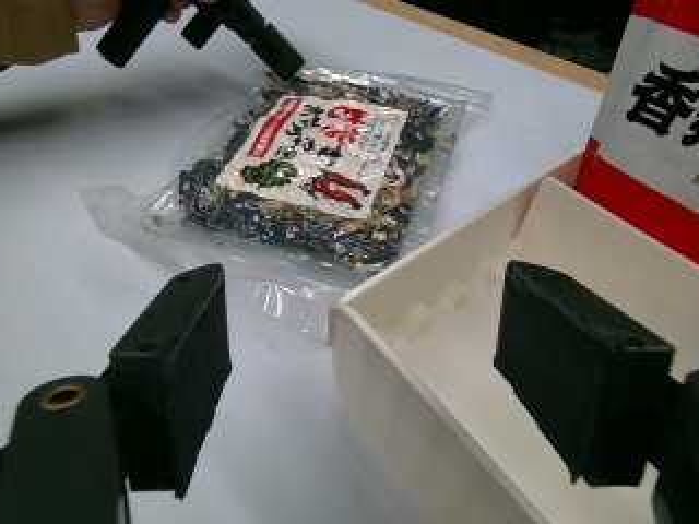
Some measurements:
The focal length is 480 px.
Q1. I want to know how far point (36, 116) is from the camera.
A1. 37.5 cm.

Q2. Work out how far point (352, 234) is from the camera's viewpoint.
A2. It's about 27.3 cm away.

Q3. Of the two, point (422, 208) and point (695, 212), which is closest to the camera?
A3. point (695, 212)

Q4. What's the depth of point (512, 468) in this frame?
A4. 19.9 cm, roughly.

